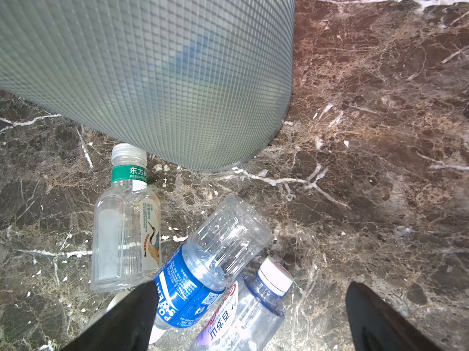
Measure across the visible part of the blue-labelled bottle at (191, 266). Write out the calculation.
Real size ≈ 6.0 cm
Edges: (175, 251), (222, 294)
Apparent size = sqrt((222 - 175)^2 + (294 - 251)^2) = 64 px
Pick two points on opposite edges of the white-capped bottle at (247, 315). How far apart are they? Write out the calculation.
Real size ≈ 5.1 cm
Edges: (224, 299), (274, 333)
Apparent size = sqrt((274 - 224)^2 + (333 - 299)^2) = 60 px
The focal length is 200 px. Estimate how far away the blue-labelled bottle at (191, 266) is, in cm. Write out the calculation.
Depth = focal length * real size / apparent size = 200 * 6.0 / 64 = 18.8 cm
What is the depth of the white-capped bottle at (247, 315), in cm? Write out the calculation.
Depth = focal length * real size / apparent size = 200 * 5.1 / 60 = 17.0 cm
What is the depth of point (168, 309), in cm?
17.7
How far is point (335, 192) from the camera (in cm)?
22.3
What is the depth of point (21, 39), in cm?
7.8
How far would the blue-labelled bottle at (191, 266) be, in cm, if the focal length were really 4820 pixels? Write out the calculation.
Depth = focal length * real size / apparent size = 4820 * 6.0 / 64 = 451.9 cm
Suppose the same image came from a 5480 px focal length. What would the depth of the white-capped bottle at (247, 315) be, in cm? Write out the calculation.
Depth = focal length * real size / apparent size = 5480 * 5.1 / 60 = 465.8 cm
